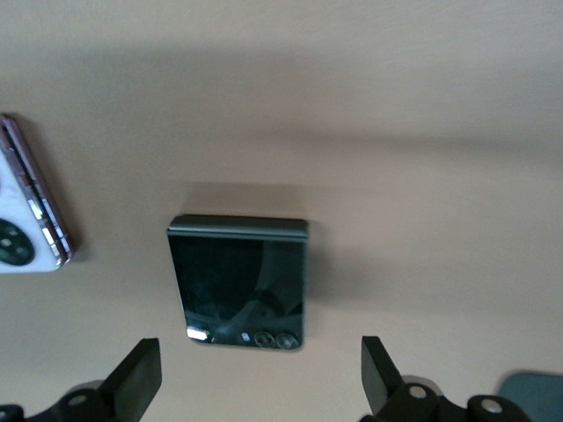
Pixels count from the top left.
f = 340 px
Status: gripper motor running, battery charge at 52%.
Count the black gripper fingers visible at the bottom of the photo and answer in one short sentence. There are two black gripper fingers.
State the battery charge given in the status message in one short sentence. The battery charge is 52%.
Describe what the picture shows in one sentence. A glossy black, squarish folded phone lies on a pale beige surface between two black gripper fingers, with part of a pale phone at the left edge and part of a dark teal object at the lower right.
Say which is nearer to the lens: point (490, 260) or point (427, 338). point (490, 260)
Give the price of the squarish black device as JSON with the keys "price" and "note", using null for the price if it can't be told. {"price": null, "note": "The price can't be told from the photo."}
